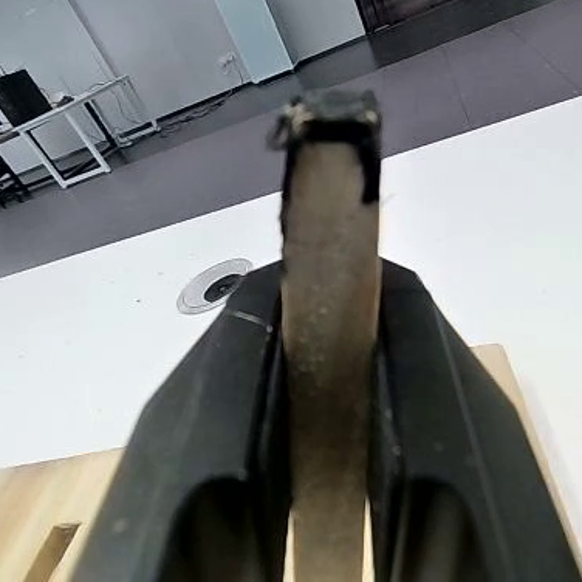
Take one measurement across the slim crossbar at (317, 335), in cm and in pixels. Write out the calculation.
Real size ≈ 1.3 cm
Edge pixels: (283, 336), (377, 335)
Size in the image = √((377 − 283)² + (336 − 335)²) = 94 px
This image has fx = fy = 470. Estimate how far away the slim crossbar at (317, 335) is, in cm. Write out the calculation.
Distance = focal length × real size ÷ size in the image = 470 × 1.3 ÷ 94 = 6.5 cm
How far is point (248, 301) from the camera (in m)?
0.072
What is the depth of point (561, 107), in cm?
35.3
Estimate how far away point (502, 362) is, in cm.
16.3
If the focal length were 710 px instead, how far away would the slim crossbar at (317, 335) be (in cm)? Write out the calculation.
Distance = focal length × real size ÷ size in the image = 710 × 1.3 ÷ 94 = 9.8 cm
